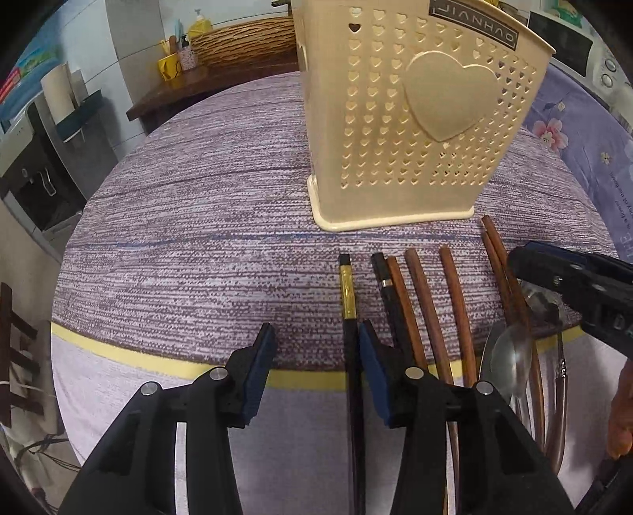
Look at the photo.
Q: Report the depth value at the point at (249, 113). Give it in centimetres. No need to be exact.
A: The estimated depth of the point at (249, 113) from the camera is 27 centimetres.
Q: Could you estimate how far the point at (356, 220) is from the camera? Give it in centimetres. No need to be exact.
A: The point at (356, 220) has a depth from the camera of 16 centimetres.
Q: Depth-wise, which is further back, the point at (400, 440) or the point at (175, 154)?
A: In this photo, of the point at (400, 440) and the point at (175, 154), the more distant one is the point at (175, 154).
